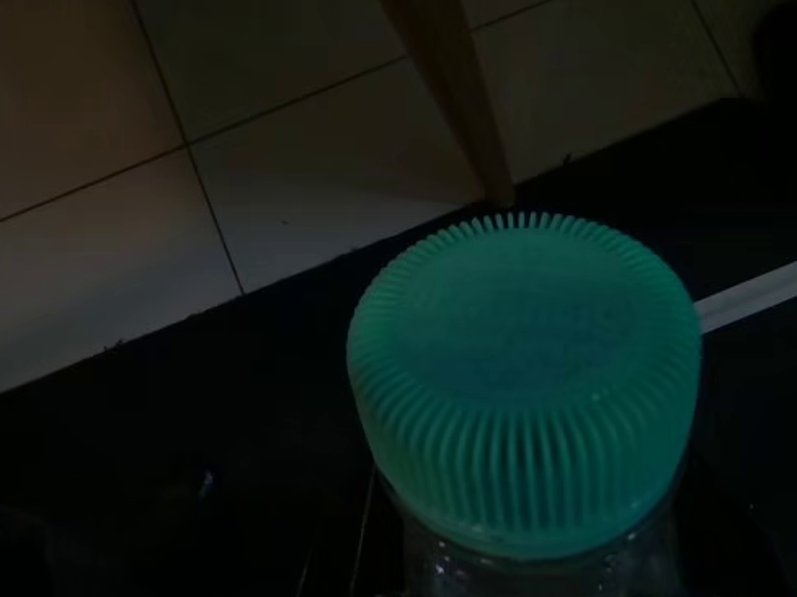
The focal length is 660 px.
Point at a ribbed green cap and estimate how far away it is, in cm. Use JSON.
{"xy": [525, 380], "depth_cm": 6.2}
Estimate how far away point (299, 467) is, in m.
0.617
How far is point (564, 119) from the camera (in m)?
0.648
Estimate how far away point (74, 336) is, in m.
0.640
